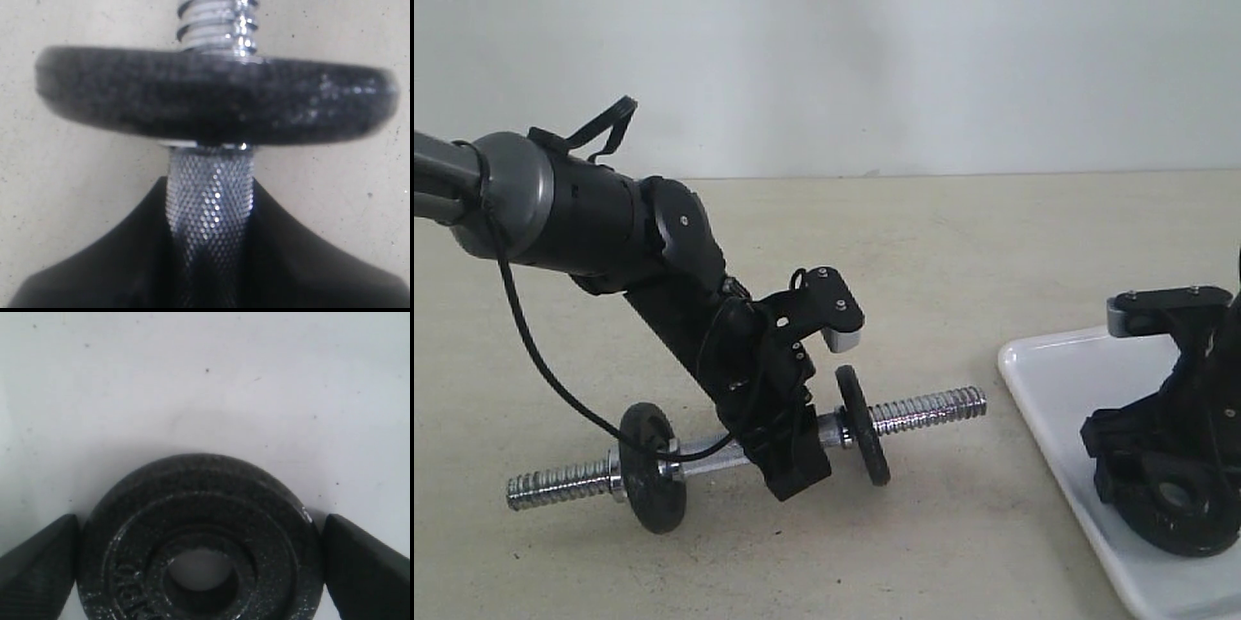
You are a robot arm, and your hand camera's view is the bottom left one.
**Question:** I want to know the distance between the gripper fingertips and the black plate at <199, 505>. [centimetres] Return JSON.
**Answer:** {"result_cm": 2.3}

